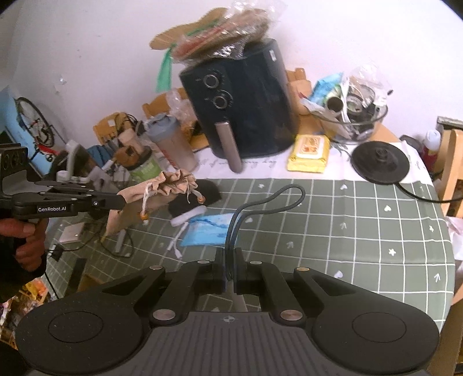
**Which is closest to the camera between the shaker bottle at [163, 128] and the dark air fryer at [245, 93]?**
dark air fryer

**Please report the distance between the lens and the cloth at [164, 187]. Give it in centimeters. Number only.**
27.2

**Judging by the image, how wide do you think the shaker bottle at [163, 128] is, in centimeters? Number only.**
7.2

